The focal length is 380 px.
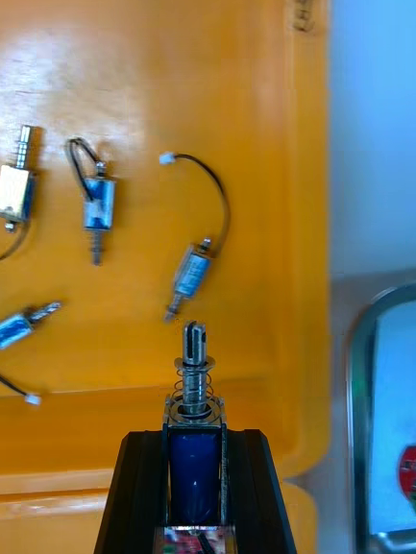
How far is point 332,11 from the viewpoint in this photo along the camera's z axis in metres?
0.191

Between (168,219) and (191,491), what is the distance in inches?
6.27

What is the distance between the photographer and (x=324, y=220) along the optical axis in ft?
0.531

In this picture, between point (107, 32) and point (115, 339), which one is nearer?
point (107, 32)

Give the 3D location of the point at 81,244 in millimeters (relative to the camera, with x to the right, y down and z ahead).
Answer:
(-78, -20, 231)

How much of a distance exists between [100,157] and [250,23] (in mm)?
107

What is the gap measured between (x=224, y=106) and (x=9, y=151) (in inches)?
4.94

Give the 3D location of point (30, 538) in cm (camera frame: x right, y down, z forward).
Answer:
(-14.5, 21.3, 30.7)

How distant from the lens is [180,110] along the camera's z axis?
20.4 cm

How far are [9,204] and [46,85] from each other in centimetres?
6.8

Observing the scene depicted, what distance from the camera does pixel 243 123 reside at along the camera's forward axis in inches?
8.13

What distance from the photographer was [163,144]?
0.689 ft

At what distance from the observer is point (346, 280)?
9.56 inches

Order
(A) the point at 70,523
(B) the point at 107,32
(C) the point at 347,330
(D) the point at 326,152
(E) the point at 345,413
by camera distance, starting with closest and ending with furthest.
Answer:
(D) the point at 326,152 < (B) the point at 107,32 < (C) the point at 347,330 < (E) the point at 345,413 < (A) the point at 70,523

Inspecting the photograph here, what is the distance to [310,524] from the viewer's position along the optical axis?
224 mm

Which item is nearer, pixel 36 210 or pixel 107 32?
pixel 107 32

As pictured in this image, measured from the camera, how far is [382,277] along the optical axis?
242mm

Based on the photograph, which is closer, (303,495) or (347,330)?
(303,495)

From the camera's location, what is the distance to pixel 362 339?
0.253m

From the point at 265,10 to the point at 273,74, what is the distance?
0.031 meters

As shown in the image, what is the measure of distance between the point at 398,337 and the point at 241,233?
12.7 cm

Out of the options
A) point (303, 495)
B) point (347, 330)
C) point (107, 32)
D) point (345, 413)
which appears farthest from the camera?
point (345, 413)

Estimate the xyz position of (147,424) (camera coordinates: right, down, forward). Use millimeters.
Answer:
(-38, 92, 236)
